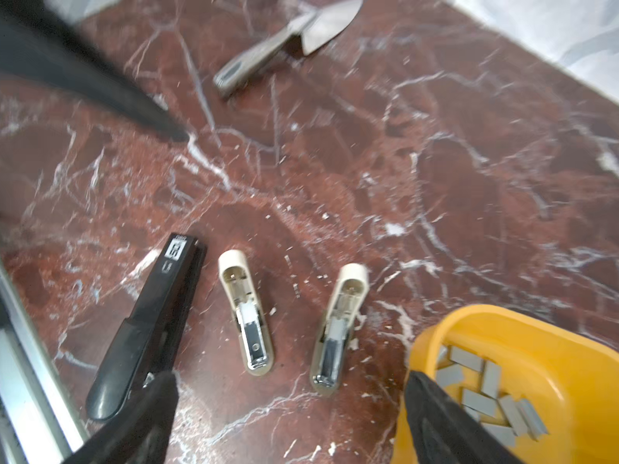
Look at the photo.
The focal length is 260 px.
**Question:** Checking: how far is the black stapler near 151,326 from my camera right now? (Unit: cm) Format: JSON
**Answer:** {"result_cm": 19.6}

**Question:** Tell me the distance between the black stapler near 151,326 and the grey trowel near 260,57. (Unit: cm) Format: JSON
**Answer:** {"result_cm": 33.1}

**Question:** what is distance of the yellow tray near 589,362 to the camera
(Unit: cm) Format: JSON
**Answer:** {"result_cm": 21.9}

**Question:** Work out which of the staples near 489,390 and the grey trowel near 260,57 is closer to the camera. Format: JSON
**Answer:** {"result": "staples"}

**Question:** The spot at 343,39 is how far from the camera? (Unit: cm) Format: JSON
**Answer:** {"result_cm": 40.8}

**Question:** how far between the yellow tray near 589,362 and the staples near 489,390
(Unit: cm) Format: JSON
**Answer:** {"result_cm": 7.2}

**Question:** Work out how far the spot at 340,419 is from the spot at 158,322. (Unit: cm) Format: JSON
**Answer:** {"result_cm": 17.4}

